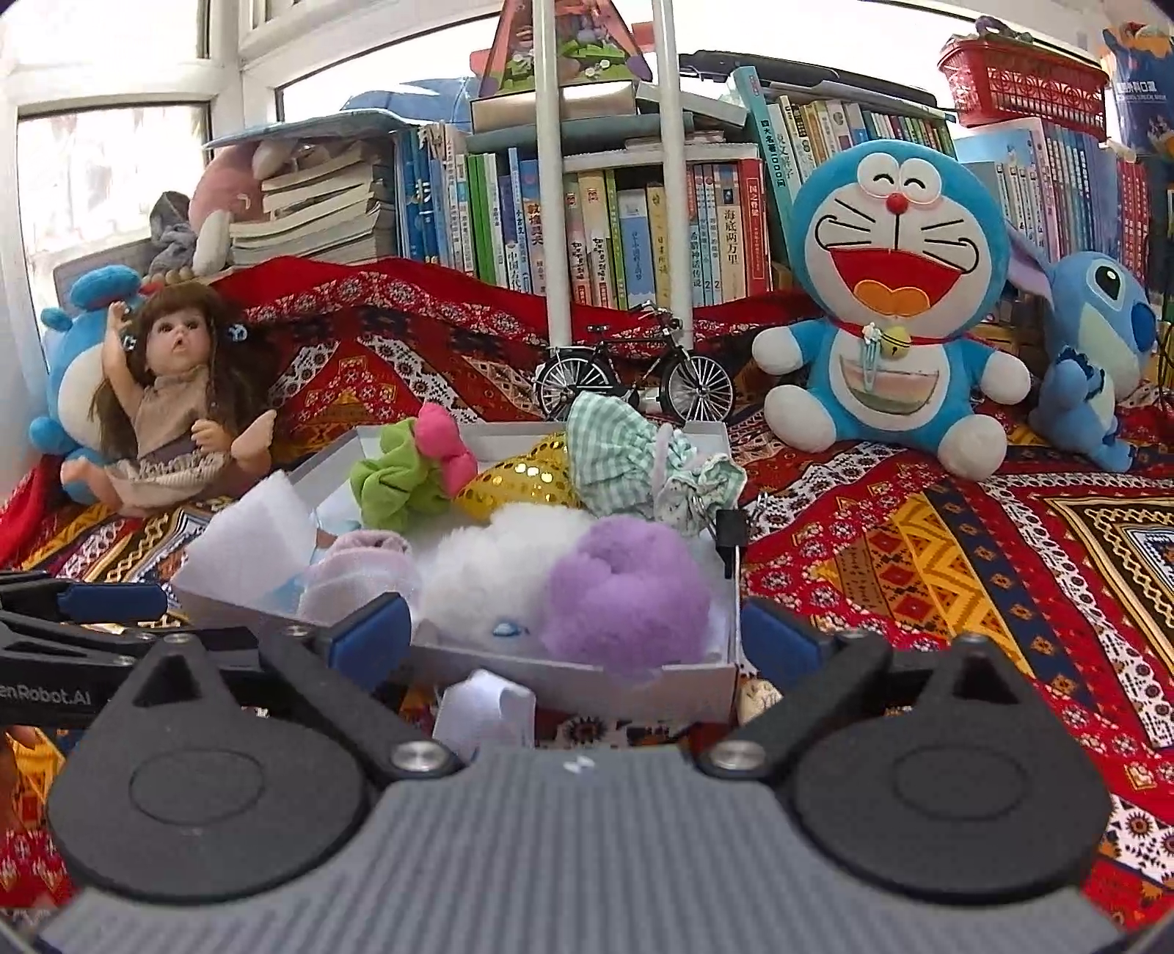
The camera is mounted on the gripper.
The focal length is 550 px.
<question>Horizontal direction for moving the Doraemon plush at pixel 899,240 to the white box at pixel 687,693? (left/right)
1) right
2) left</question>
<answer>2</answer>
<question>Would getting the white box at pixel 687,693 to the Doraemon plush involve moving it closer to the camera or farther from the camera?
1) farther
2) closer</question>
<answer>1</answer>
<question>Which side is the purple pompom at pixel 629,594 on compared to the Doraemon plush in the image, right or left?
1) left
2) right</question>
<answer>1</answer>
